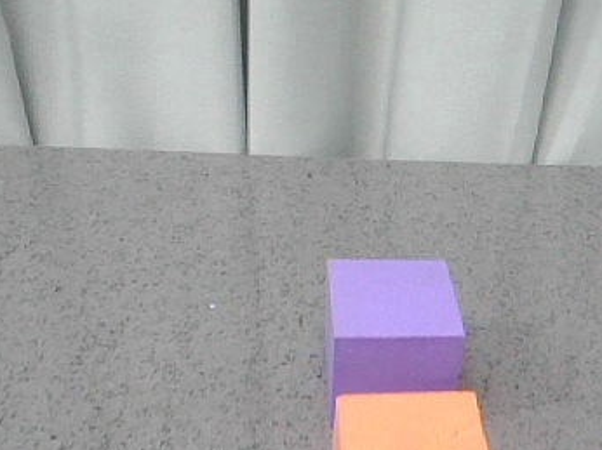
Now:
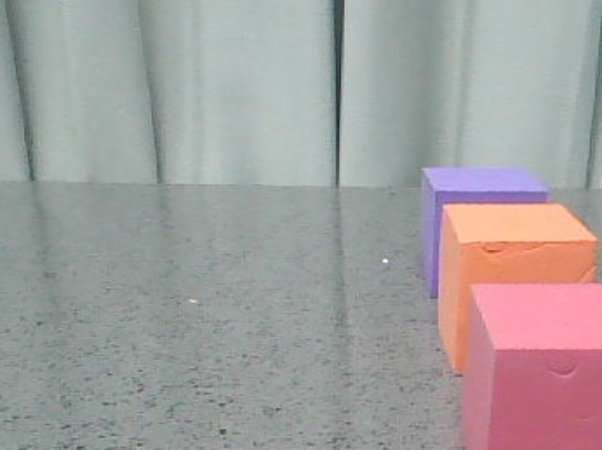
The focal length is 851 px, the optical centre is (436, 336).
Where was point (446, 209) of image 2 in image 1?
[338, 411]
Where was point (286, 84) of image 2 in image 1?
[180, 41]
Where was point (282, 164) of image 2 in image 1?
[181, 130]
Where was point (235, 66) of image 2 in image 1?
[117, 17]
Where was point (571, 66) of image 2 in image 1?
[524, 39]
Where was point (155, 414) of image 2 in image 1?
out of view
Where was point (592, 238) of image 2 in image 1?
out of view
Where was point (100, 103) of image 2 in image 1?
out of view
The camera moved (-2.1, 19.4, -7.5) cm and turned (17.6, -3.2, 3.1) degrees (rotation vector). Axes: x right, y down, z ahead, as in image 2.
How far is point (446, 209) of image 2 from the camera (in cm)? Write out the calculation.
Match in image 1: (338, 411)
Lens distortion: small
Without the rotation = (338, 411) rotated by (-17.6, 3.2, -3.1) degrees = (392, 694)
Shift in y = 694 - 209 = 485 px
Pixels from centre = 694 - 336 = 358 px
Depth = (focal length * move down - pixels from centre * move ahead) / shift = (851 * 19.4 - 358 * (-7.5)) / 485 = (16509.4 - (-2685)) / 485 = 19194.4 / 485 = 39.6 cm
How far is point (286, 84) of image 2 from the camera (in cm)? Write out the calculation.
Match in image 1: (180, 41)
Lens distortion: small
Without the rotation = (180, 41) rotated by (-17.6, 3.2, -3.1) degrees = (236, 327)
Shift in y = 327 - 84 = 243 px
Pixels from centre = 327 - 336 = -9 px
Depth = (focal length * move down - pixels from centre * move ahead) / shift = (851 * 19.4 - (-9) * (-7.5)) / 243 = (16509.4 - 67.5) / 243 = 16441.9 / 243 = 67.7 cm
